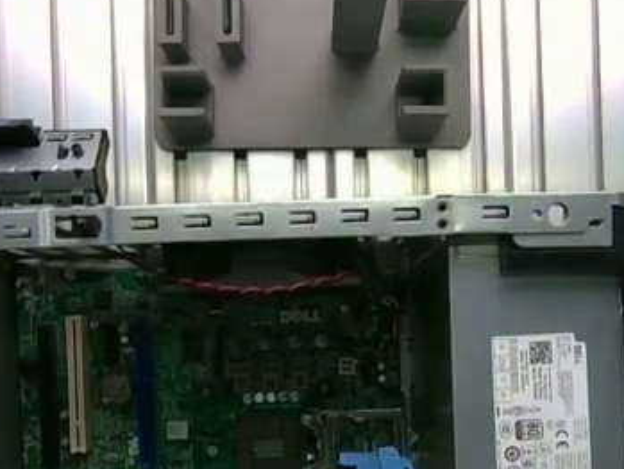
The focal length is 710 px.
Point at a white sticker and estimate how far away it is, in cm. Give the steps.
Position in the image: (540, 367)
Endpoints: (496, 423), (589, 419)
Apparent size = √((589 − 496)² + (423 − 419)²) = 93 px
Actual size ≈ 4.2 cm
Depth = focal length × actual size / apparent size = 710 × 4.2 / 93 = 32.1 cm
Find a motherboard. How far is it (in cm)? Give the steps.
Position in the image: (190, 412)
Endpoints: (24, 453), (405, 443)
Apparent size = √((405 − 24)² + (453 − 443)²) = 381 px
Actual size ≈ 24.1 cm
Depth = focal length × actual size / apparent size = 710 × 24.1 / 381 = 44.9 cm
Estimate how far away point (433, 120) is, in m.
0.436
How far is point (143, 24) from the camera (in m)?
0.467
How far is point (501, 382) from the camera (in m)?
0.314
